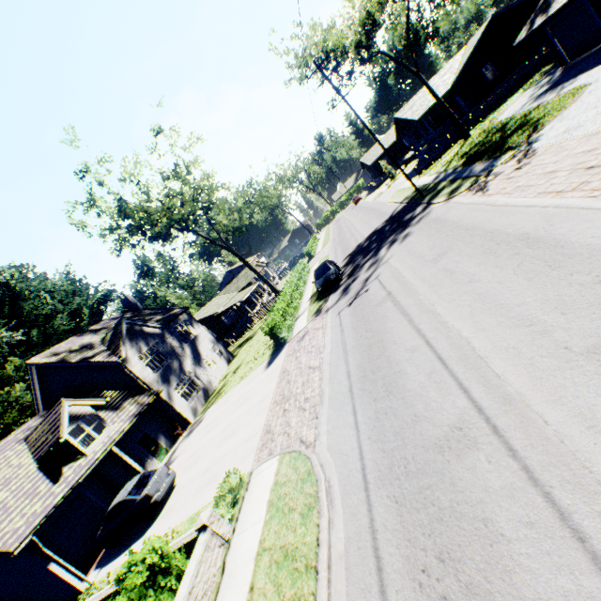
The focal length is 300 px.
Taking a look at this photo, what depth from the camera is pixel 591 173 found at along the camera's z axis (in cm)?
861

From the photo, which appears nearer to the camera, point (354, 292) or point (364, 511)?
point (364, 511)

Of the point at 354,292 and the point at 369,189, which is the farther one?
the point at 369,189

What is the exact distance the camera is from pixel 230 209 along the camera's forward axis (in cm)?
3850

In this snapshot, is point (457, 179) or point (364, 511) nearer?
point (364, 511)

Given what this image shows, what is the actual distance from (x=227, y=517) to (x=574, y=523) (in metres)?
8.11

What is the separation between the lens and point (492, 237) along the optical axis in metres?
10.1

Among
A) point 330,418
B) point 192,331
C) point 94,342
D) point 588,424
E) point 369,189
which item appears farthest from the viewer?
point 369,189

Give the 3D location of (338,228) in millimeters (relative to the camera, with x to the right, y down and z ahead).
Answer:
(7147, -13500, 56469)

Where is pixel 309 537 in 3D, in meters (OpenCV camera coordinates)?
(0.18, 4.77, 6.05)

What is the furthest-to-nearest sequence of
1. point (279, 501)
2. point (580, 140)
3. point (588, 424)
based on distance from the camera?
point (580, 140) > point (279, 501) > point (588, 424)

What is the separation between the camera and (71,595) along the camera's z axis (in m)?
13.1

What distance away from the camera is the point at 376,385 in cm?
852

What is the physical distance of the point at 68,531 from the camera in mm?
15297

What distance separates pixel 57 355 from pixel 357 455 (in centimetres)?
2433

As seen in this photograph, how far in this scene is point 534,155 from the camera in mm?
12805

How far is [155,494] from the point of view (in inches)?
525

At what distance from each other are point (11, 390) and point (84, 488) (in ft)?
82.9

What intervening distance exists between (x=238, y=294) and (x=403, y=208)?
32018 millimetres

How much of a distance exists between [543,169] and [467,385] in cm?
987

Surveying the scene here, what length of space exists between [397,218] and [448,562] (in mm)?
22997

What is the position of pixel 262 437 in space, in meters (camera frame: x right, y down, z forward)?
(-1.46, 5.23, 11.50)

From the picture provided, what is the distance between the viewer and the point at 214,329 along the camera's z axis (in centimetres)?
4434
